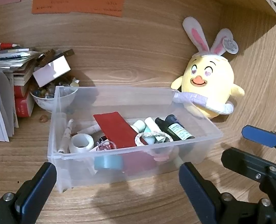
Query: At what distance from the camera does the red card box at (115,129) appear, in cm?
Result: 26.1
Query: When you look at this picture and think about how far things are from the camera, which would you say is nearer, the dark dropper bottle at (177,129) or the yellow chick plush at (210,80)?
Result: dark dropper bottle
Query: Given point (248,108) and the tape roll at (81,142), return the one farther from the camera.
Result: point (248,108)
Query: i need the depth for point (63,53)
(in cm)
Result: 27.8
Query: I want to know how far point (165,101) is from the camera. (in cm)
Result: 36.0
